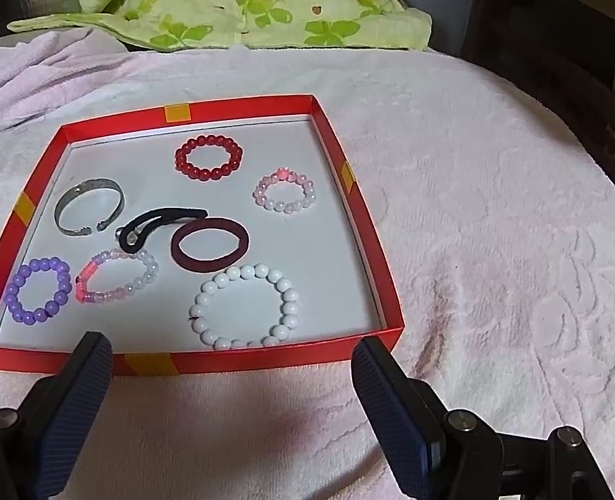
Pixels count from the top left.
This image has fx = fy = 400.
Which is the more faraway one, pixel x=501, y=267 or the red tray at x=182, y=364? pixel x=501, y=267
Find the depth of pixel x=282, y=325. 24.2 centimeters
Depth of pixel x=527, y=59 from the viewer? 81.3 centimeters
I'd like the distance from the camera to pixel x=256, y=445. 19.4 centimeters
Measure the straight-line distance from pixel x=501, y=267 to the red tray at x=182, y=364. 24.7 centimeters
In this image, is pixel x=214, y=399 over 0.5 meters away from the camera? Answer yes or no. no
